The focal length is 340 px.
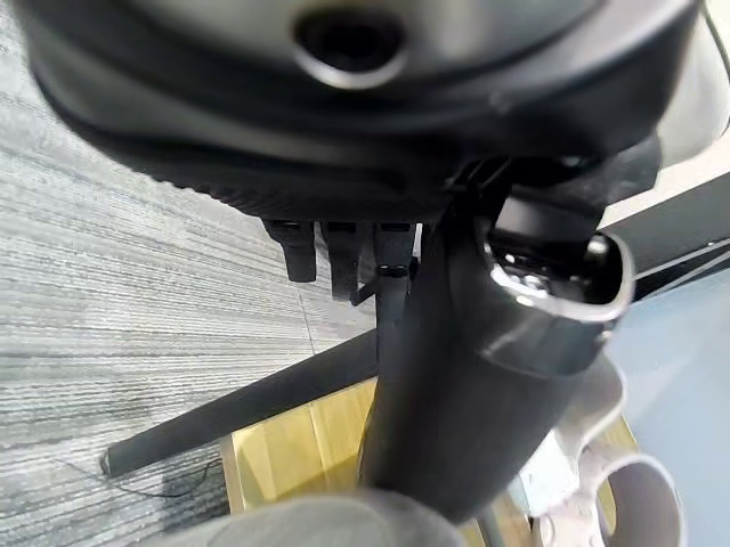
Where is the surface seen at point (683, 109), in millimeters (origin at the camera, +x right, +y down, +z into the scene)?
(82, -48, 93)

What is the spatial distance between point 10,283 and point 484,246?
0.658 metres

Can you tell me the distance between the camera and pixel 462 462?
68 millimetres

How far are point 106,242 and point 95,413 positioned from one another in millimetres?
274

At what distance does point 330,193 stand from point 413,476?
2.46 inches

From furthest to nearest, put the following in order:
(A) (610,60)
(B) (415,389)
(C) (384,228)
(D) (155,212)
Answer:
(D) (155,212) > (C) (384,228) > (B) (415,389) > (A) (610,60)

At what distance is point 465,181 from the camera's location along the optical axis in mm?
63

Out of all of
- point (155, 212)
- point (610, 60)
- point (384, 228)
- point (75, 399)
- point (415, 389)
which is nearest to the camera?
point (610, 60)

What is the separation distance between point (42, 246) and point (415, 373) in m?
0.673

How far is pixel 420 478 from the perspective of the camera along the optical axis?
2.93 inches

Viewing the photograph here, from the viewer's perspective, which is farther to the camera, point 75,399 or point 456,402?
point 75,399

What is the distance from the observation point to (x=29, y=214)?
0.505m

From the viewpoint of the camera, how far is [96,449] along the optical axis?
1.521ft

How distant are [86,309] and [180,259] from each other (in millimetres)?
178

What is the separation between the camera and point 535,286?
0.175 feet

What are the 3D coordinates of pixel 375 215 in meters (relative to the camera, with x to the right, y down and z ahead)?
(-0.001, -0.017, 0.081)

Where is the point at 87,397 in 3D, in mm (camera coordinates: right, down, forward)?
(-410, 154, 479)

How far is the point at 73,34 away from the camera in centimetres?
4.0

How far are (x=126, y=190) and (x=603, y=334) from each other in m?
0.783

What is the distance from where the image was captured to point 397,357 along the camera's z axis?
0.074m

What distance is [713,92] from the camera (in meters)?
0.094

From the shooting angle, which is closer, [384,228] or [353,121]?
[353,121]
